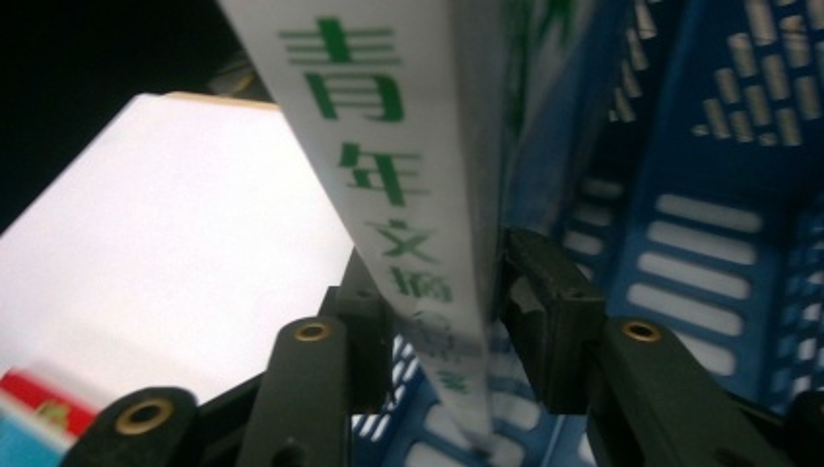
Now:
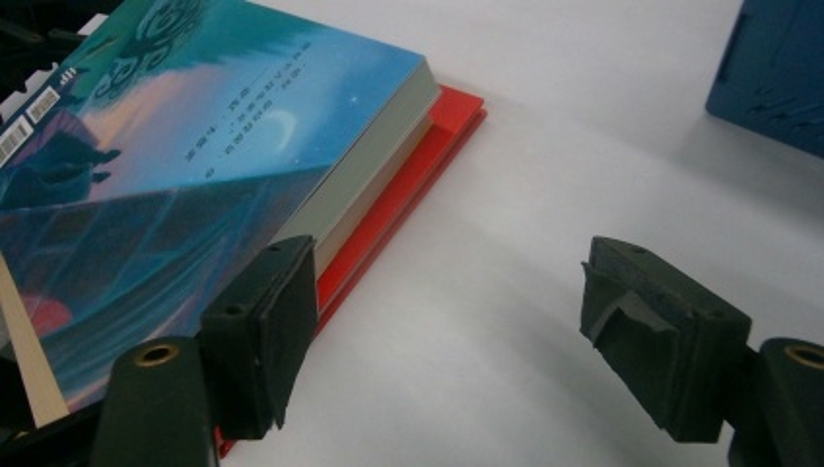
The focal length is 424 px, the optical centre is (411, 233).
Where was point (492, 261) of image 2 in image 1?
out of view
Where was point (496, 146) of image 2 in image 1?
out of view
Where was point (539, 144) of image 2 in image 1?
out of view
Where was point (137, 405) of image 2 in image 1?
on the gripper
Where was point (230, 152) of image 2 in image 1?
out of view
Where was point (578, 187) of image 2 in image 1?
out of view
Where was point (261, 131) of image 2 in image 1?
out of view
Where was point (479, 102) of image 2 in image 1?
out of view
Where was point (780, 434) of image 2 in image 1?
on the gripper
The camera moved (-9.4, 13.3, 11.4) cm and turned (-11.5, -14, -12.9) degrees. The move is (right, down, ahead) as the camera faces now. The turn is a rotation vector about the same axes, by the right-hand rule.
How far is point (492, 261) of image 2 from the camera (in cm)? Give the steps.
Same point in image 1: out of view, so can't triangulate
Depth ~ 15.4 cm
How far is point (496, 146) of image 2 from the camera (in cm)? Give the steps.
Same point in image 1: out of view, so can't triangulate
Depth ~ 17.5 cm
